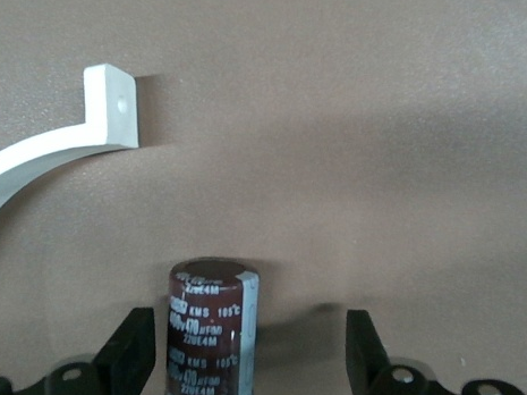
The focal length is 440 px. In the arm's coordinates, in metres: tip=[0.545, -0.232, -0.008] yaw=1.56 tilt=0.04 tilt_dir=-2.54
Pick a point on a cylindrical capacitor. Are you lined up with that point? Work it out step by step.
Cylindrical capacitor: pixel (213, 291)
Going straight down, the gripper lands at: (249, 342)
Gap right in the picture ≈ -0.008 m
Gap up in the picture ≈ 0.028 m
Picture right, in the arm's axes = (cos(yaw), sin(yaw)) = (cos(1.56), sin(1.56)) = (0.011, 1.000)
Picture up, in the arm's axes = (-sin(yaw), cos(yaw)) = (-1.000, 0.011)
Move = gap right · picture right + gap up · picture up = -0.008 · (0.011, 1.000) + 0.028 · (-1.000, 0.011) = (-0.028, -0.008) m
Target = tip + move = (0.545, -0.232) + (-0.028, -0.008) = (0.517, -0.240) m
Distance to move = √((-0.028)² + (-0.008)²) = 0.029 m
Lined up (within 0.02 m)? 0.029 ≥ 0.02, so no
